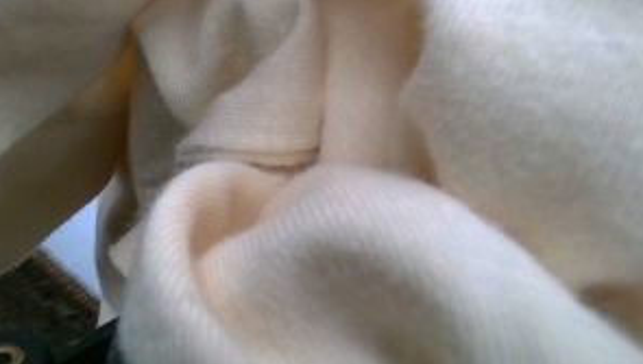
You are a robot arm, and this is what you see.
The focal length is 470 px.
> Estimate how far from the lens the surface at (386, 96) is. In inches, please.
3.0 inches
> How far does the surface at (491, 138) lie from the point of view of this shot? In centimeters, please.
6.3 centimeters
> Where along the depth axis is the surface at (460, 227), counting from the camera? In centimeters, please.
6.0 centimeters
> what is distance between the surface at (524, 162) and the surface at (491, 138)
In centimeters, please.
0.5 centimeters
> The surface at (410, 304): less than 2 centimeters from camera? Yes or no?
no
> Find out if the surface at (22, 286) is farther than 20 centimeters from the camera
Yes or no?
yes
